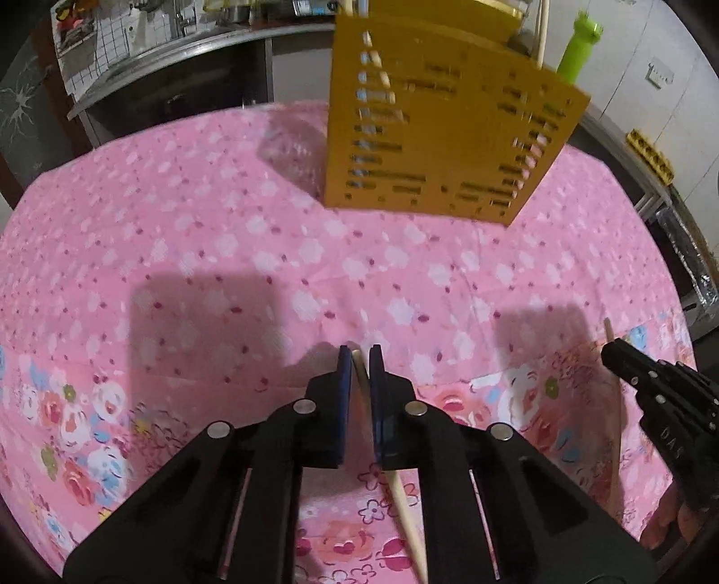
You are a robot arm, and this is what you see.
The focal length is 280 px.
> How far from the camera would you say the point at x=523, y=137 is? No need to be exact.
Seen from the camera, the point at x=523, y=137 lies at a depth of 0.13 m.
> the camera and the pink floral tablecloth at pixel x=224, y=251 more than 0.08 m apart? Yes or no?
yes
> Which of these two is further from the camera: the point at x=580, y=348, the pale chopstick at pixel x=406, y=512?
In terms of distance to the camera, between the point at x=580, y=348 and the pale chopstick at pixel x=406, y=512 the larger belongs to the point at x=580, y=348.
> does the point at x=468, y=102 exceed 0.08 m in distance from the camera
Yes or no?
yes
